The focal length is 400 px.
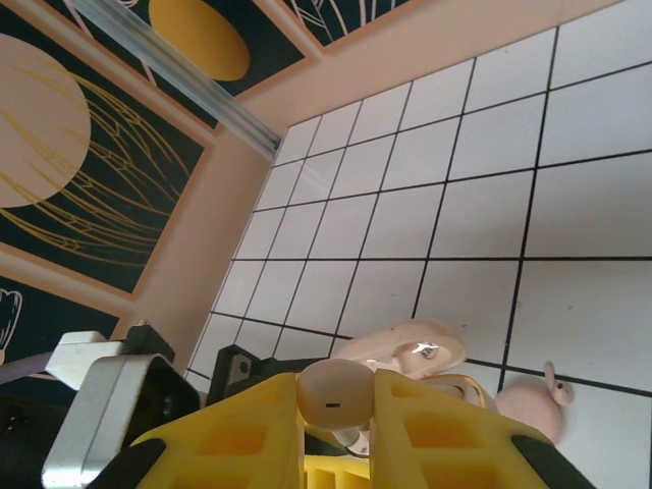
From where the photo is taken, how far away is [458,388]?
0.130 metres

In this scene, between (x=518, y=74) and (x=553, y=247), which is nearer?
(x=553, y=247)

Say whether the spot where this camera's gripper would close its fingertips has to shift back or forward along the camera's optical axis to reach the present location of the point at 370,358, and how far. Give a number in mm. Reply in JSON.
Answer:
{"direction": "forward", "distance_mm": 49}

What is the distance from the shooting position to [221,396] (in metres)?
0.188

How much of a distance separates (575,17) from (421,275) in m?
0.343

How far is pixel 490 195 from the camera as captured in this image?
422 mm

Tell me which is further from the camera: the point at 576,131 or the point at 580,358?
the point at 576,131

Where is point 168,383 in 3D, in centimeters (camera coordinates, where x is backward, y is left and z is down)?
(-14.0, 5.5, 4.7)

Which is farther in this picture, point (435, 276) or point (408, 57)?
point (408, 57)

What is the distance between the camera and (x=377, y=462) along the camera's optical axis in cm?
6.9

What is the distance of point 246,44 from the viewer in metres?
0.653

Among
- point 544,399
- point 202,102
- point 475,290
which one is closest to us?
point 544,399

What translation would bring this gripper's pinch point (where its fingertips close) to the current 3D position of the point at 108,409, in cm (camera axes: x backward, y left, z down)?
(-2.8, 6.8, 1.4)

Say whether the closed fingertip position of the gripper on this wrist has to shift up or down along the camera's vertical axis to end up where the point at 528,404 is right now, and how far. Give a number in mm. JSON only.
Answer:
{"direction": "down", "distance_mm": 85}

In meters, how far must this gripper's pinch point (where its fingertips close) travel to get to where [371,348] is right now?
0.049

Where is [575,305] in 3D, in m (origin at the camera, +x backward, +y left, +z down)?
(-0.320, -0.200, 0.045)

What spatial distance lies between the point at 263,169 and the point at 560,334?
690mm

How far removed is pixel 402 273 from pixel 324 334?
0.124 metres

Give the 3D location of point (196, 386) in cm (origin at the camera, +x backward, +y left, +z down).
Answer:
(-62.8, 20.3, 21.6)

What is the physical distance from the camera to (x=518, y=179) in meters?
0.408

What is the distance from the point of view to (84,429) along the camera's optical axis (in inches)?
4.62

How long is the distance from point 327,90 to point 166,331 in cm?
51.2

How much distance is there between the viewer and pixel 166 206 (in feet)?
2.400

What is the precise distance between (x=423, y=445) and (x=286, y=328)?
1.598 ft

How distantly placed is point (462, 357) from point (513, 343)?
0.234 meters

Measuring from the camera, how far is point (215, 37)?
657mm

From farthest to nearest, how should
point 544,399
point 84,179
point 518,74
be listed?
point 84,179, point 518,74, point 544,399
